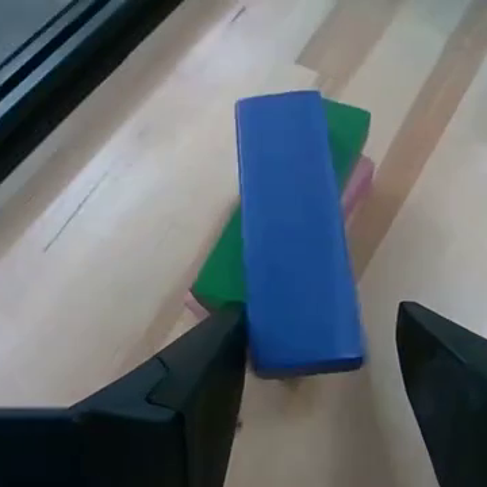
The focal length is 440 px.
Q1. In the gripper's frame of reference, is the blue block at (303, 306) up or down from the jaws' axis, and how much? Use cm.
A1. According to the wrist camera, the blue block at (303, 306) sits relative to the claw's center line at 1.4 cm up.

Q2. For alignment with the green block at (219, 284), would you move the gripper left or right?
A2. To grasp the green block at (219, 284), the jaws have to slide left.

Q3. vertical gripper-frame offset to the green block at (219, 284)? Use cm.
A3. On the wrist cam picture, the green block at (219, 284) is away from where the fingers aim, vertically, by 1.0 cm up.

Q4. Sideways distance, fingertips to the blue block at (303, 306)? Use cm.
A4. The left/right displacement of the blue block at (303, 306) relative to the tool tip is 0.7 cm to the left.

